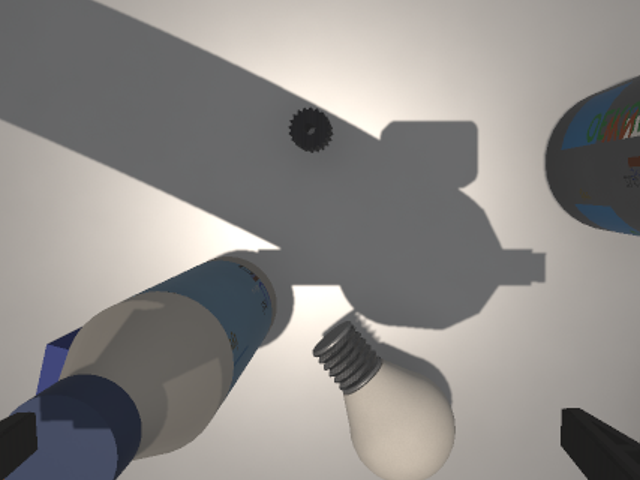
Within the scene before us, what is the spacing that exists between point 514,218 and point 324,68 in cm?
13.1

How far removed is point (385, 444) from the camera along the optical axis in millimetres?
221

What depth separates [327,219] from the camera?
263 mm

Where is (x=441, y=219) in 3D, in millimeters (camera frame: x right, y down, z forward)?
(67, -11, 258)

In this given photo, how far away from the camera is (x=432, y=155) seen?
0.25 meters

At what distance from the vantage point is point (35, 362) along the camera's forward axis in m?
0.29

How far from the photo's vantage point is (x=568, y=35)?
24.1 cm

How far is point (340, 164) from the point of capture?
0.26m

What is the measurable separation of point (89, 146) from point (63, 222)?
0.148 feet

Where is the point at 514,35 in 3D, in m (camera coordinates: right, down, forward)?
(0.103, -0.108, 0.244)

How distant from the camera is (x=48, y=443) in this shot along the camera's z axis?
0.12m

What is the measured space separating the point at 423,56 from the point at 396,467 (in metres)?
0.20

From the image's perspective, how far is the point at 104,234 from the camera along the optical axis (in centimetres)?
27.5
